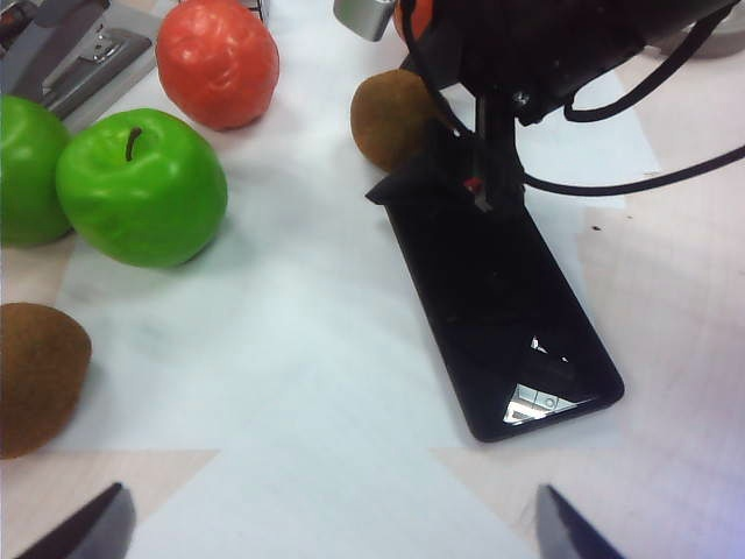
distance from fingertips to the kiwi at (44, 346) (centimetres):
20
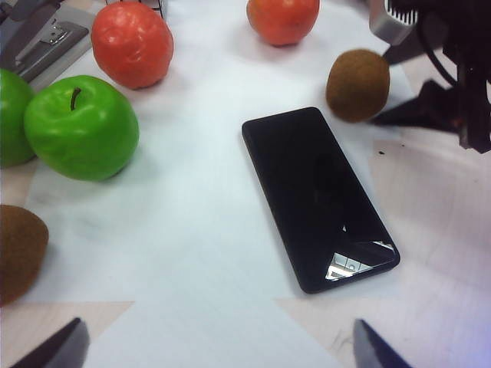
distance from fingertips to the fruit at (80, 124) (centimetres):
21
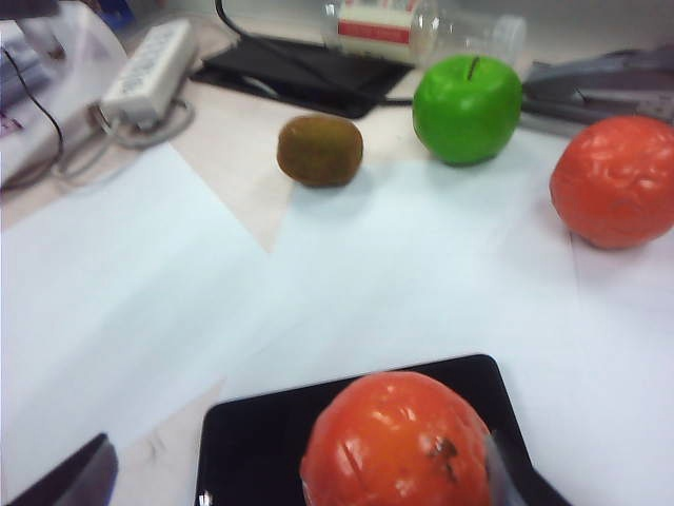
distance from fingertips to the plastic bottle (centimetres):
44
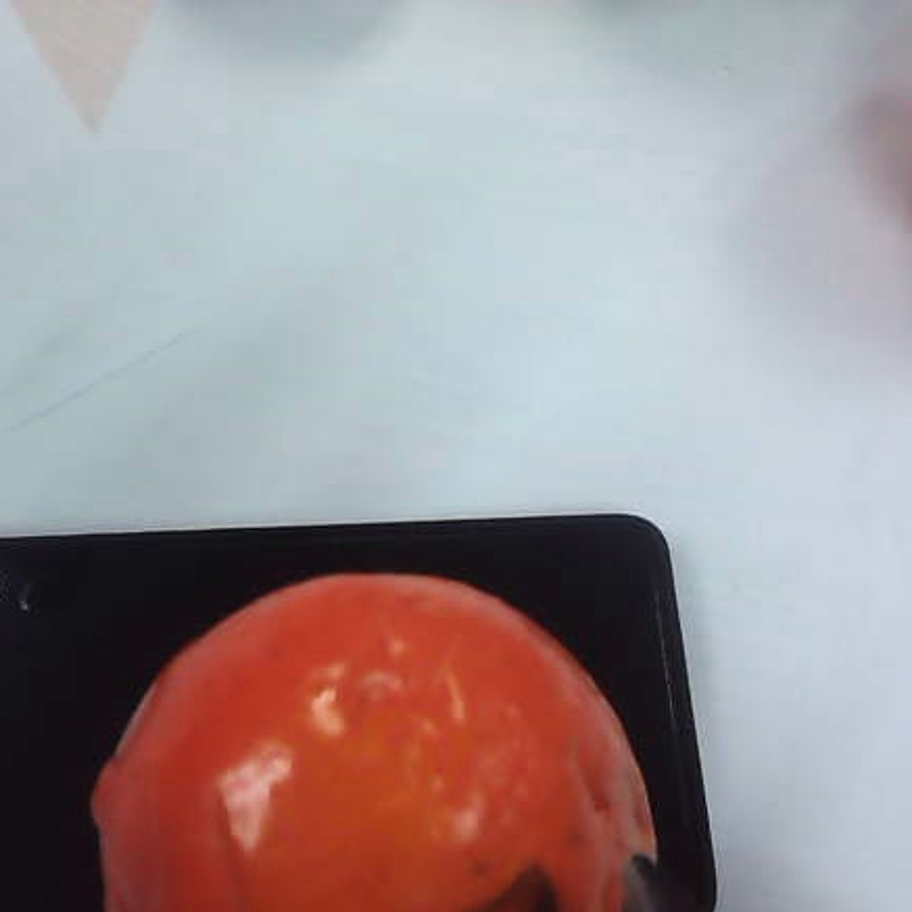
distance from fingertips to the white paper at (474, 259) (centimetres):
17
